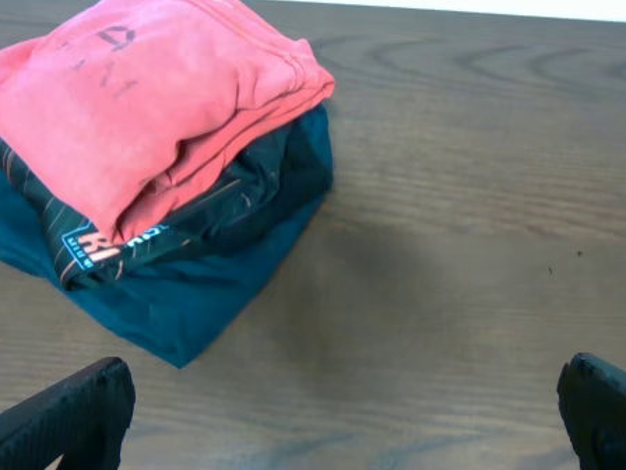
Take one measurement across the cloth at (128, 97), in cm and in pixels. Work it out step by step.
Actual span: about 20.5 cm
Opposite edges: (33, 171), (246, 7)
Span in pixels = sqrt((246 - 33)^2 + (171 - 7)^2) = 269 px
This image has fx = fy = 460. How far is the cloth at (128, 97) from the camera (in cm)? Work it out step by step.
Depth = focal length * actual span / span in pixels = 460 * 20.5 / 269 = 35.1 cm
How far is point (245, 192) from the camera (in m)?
0.352
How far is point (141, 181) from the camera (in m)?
0.292
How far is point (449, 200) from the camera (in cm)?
46.7
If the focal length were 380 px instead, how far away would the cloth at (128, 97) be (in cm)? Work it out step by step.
Depth = focal length * actual span / span in pixels = 380 * 20.5 / 269 = 29.0 cm
